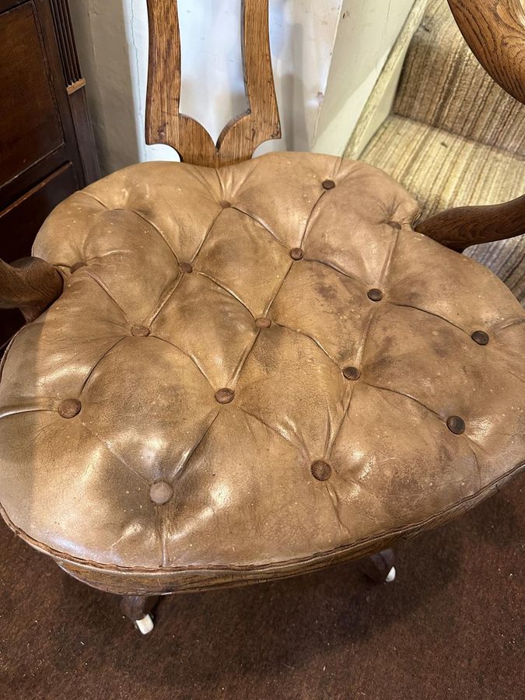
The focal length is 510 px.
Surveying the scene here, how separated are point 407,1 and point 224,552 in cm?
110

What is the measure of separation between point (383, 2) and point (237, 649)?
1.15m

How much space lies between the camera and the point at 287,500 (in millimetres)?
528

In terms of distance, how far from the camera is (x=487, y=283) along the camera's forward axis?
70 centimetres

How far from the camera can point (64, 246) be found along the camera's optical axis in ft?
2.18

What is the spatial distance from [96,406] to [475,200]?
2.97ft

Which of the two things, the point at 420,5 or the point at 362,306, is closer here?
the point at 362,306

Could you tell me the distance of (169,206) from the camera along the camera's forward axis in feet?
2.38

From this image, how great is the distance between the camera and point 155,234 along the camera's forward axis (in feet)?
2.32

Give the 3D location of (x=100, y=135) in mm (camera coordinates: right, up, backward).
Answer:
(-375, 497, -1192)

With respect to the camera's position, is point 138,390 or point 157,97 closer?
point 138,390

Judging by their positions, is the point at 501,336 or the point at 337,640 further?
the point at 337,640

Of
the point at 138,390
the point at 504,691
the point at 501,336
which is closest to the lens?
the point at 138,390

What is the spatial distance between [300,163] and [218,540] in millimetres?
561

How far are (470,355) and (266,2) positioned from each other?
0.55 m

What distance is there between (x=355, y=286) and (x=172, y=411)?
312 millimetres

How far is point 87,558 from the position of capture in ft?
1.62

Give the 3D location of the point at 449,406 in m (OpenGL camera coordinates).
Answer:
(0.22, -0.07, -0.60)

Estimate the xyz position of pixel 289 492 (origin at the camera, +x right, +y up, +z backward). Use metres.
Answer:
(0.03, -0.15, -0.53)

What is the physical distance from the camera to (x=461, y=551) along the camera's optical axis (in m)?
0.99

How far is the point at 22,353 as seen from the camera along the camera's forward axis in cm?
59

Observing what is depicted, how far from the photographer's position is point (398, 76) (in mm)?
1197

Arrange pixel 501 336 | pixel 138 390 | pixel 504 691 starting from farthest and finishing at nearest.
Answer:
pixel 504 691 > pixel 501 336 > pixel 138 390
